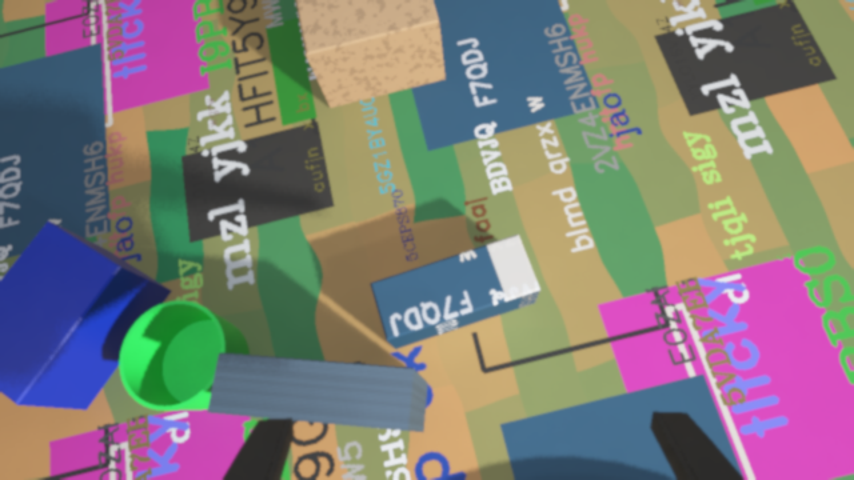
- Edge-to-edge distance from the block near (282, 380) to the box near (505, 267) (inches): 0.5 inches
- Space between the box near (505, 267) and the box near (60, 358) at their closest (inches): 3.8 inches
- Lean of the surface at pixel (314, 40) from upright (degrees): 90°
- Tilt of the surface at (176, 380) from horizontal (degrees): 0°
